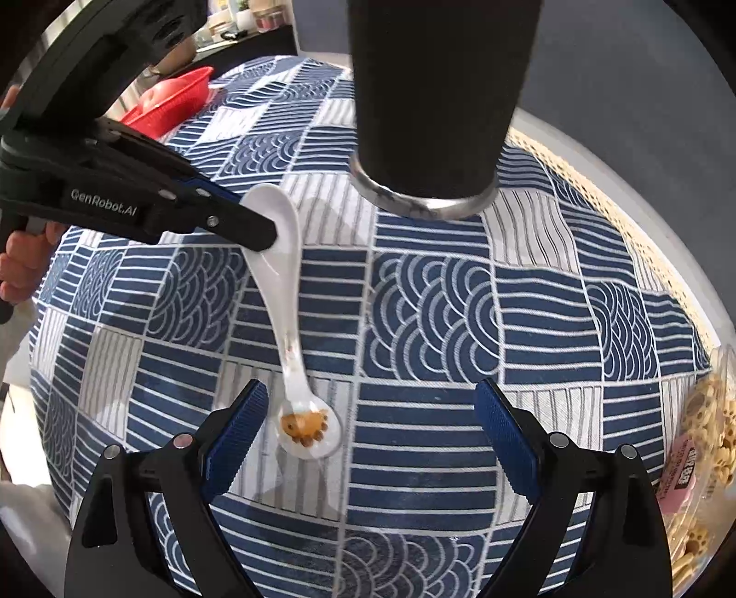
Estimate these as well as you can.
Input: Is the spot at <242, 509> at less than 44 millimetres from the camera?
Output: No.
Input: I'd like to know the distance between the spot at <470, 118> and the spot at <336, 495>. Tell me briefly.
Output: Approximately 200 millimetres.
Input: In the actual world, the spot at <242, 509> is how far from the spot at <346, 504>? Tell me briefly.
Output: About 56 millimetres apart.
Input: distance camera the spot at <549, 425>
Tell me briefly.
Output: 119 millimetres or so.
Input: Next: the spot at <241, 521> or the spot at <318, 177>, which is closer to the camera? Tell me briefly.
Output: The spot at <241, 521>, it seems.
Input: the depth at the spot at <346, 504>? Tell me briefly.
Output: Roughly 110 millimetres from the viewpoint.
Input: what is distance between the spot at <241, 521> and the spot at <318, 177>
Tell me briefly.
Output: roughly 235 millimetres
